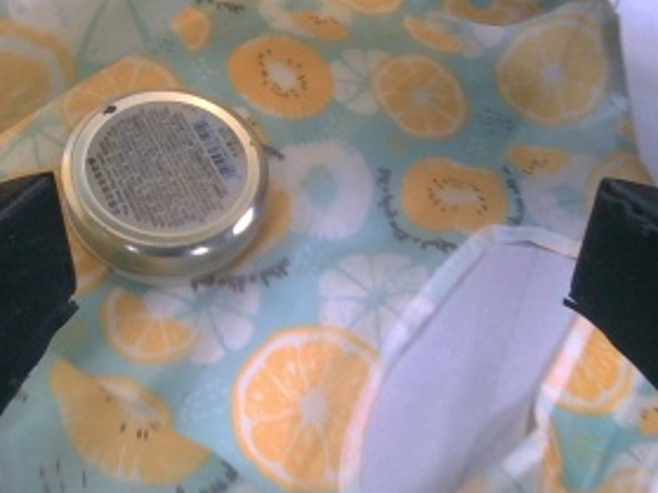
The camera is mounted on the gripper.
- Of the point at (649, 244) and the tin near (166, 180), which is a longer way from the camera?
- the tin near (166, 180)
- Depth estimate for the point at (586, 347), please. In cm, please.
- approx. 20.6 centimetres
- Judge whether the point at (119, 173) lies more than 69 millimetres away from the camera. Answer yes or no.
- yes
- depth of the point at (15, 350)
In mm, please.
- approx. 69 millimetres
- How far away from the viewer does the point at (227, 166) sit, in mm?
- approx. 174 millimetres
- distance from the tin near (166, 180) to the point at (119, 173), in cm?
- approx. 1.5 centimetres
